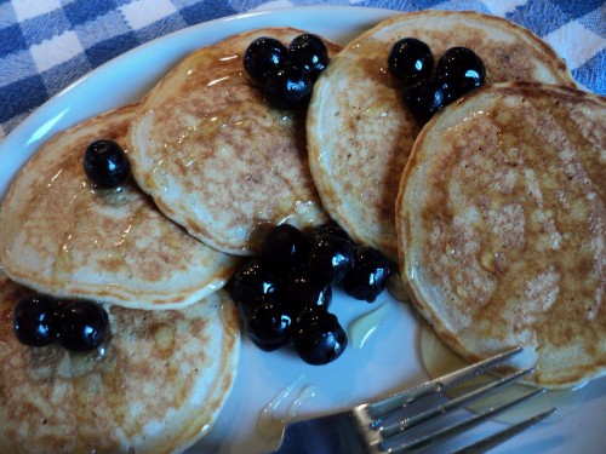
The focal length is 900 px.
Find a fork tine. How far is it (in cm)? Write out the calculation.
Pixel: (433, 388)
Endpoints: (369, 415), (521, 349)
Apparent size = √((521 - 369)² + (415 - 349)²) = 166 px
Actual size ≈ 4.8 cm
Distance = focal length · actual size / apparent size = 900 · 4.8 / 166 = 26.0 cm
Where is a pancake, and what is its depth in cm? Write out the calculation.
Pixel: (382, 119)
Endpoints: (319, 189), (496, 17)
Apparent size = √((496 - 319)² + (189 - 17)²) = 247 px
Actual size ≈ 8.0 cm
Distance = focal length · actual size / apparent size = 900 · 8.0 / 247 = 29.1 cm
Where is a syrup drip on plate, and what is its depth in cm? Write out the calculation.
Pixel: (279, 418)
Endpoints: (259, 435), (307, 385)
Apparent size = √((307 - 259)² + (435 - 385)²) = 69 px
Actual size ≈ 2.0 cm
Distance = focal length · actual size / apparent size = 900 · 2.0 / 69 = 26.1 cm
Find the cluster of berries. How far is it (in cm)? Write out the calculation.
Pixel: (304, 288)
Endpoints: (245, 327), (371, 247)
Apparent size = √((371 - 245)² + (327 - 247)²) = 149 px
Actual size ≈ 4.4 cm
Distance = focal length · actual size / apparent size = 900 · 4.4 / 149 = 26.6 cm
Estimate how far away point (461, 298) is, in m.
0.271
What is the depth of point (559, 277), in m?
0.266
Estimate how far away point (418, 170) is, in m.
0.277
